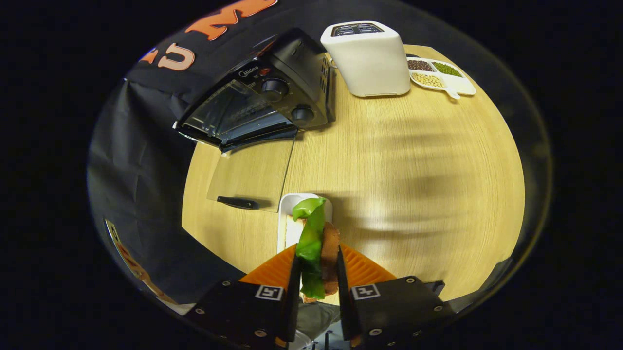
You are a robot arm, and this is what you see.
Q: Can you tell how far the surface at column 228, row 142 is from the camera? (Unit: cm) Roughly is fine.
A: 37 centimetres
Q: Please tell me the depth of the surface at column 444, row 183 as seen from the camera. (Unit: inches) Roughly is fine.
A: 7 inches
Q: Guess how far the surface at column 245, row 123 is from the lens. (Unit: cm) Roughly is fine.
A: 32 centimetres
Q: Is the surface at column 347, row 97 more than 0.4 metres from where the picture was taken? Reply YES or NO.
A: NO
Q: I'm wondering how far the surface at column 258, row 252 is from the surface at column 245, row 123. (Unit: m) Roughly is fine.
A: 0.33 metres
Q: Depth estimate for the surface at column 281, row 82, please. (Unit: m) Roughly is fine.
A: 0.17 metres
